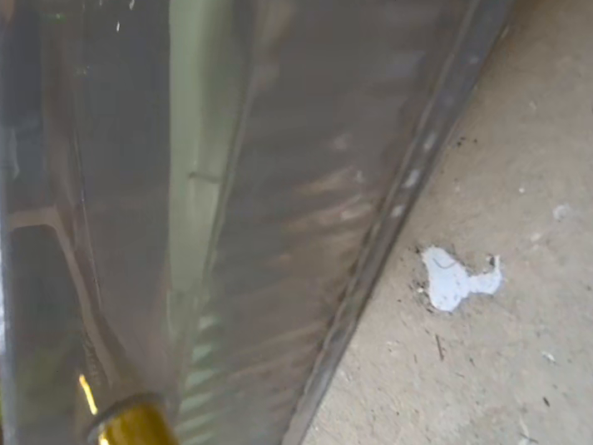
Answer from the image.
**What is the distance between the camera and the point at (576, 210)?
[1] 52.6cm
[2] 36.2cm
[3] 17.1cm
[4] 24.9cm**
[3] 17.1cm

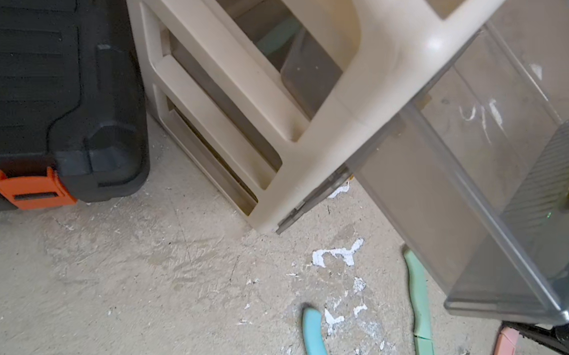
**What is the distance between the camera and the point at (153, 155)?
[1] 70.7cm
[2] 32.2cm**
[2] 32.2cm

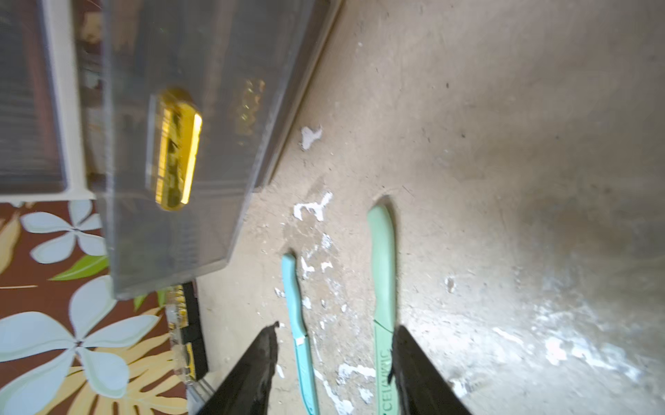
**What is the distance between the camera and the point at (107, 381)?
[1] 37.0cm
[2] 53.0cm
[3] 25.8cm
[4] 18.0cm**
[2] 53.0cm

